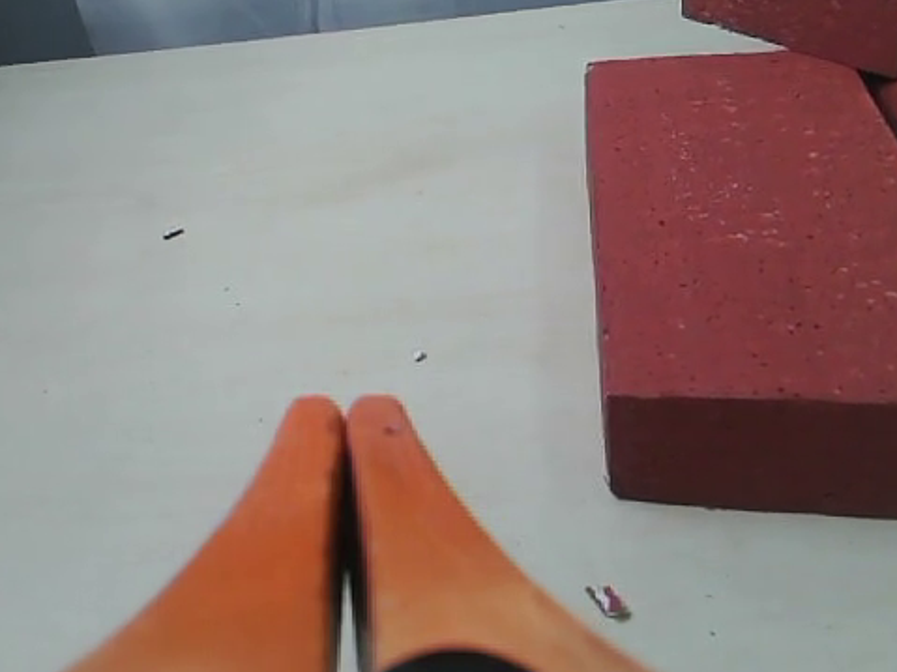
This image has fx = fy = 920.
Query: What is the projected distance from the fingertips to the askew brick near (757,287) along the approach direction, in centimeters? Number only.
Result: 19.1
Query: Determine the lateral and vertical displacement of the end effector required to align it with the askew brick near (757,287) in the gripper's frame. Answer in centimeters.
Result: 14.4 to the right; 6.1 down
